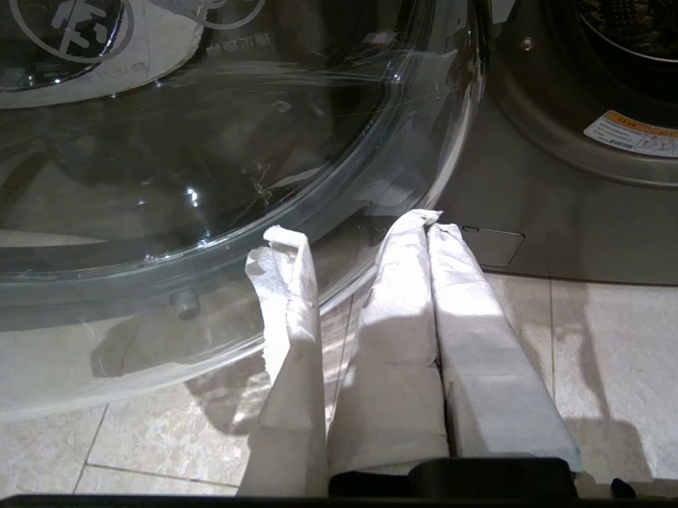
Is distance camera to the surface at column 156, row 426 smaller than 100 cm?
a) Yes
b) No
a
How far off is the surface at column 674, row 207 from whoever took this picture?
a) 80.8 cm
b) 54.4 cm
b
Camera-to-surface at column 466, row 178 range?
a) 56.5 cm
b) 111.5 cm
a
